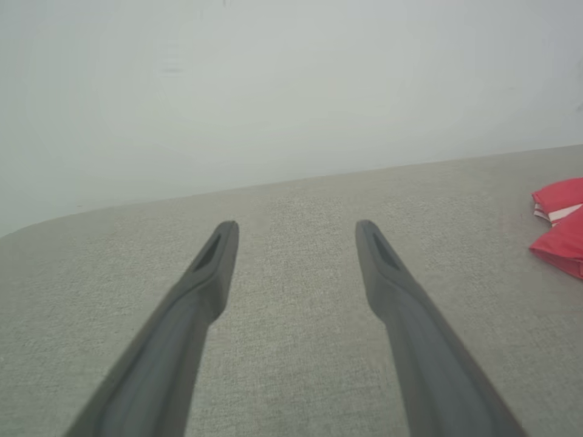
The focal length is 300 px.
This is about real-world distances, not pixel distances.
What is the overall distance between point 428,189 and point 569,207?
0.14m

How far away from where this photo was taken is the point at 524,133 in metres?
0.62

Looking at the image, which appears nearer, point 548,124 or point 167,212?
point 167,212

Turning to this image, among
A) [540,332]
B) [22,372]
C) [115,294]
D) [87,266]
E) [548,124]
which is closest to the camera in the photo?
[540,332]

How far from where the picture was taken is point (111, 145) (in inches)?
22.28

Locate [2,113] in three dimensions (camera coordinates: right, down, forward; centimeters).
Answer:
(-51.5, -18.6, 52.1)

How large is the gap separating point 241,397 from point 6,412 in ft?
0.53

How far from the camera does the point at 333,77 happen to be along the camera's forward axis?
0.53 metres

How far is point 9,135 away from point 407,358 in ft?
2.45

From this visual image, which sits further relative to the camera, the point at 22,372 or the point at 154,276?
the point at 154,276

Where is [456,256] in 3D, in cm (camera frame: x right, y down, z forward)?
(15.1, 3.5, 26.1)

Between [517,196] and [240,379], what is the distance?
1.165 ft

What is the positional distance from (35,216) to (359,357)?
2.416ft

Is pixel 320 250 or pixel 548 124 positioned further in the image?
pixel 548 124

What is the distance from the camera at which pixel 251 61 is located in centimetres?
50.6

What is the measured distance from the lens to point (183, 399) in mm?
67

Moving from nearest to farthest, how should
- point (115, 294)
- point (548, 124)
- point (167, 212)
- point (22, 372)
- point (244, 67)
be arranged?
point (22, 372), point (115, 294), point (167, 212), point (244, 67), point (548, 124)

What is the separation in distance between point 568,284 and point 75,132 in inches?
28.83

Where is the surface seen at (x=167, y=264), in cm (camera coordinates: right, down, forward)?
(-12.3, 4.6, 30.2)

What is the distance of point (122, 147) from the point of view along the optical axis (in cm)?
56.9

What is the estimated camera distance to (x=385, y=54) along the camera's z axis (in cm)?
51.4

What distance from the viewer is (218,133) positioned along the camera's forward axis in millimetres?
567

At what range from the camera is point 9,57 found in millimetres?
476
